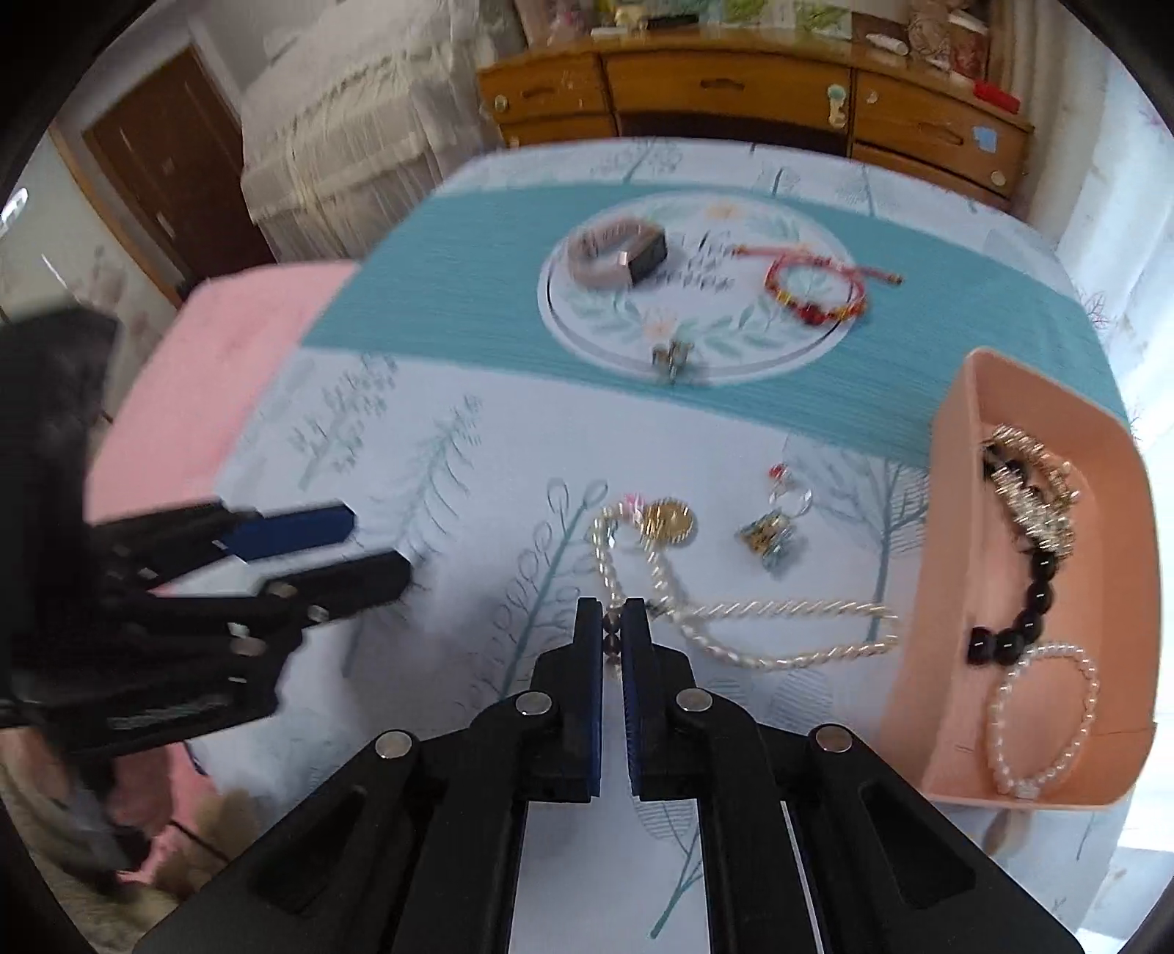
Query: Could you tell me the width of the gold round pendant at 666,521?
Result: Looks like 0.022 m.
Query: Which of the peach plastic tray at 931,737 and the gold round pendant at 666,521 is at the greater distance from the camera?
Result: It's the gold round pendant.
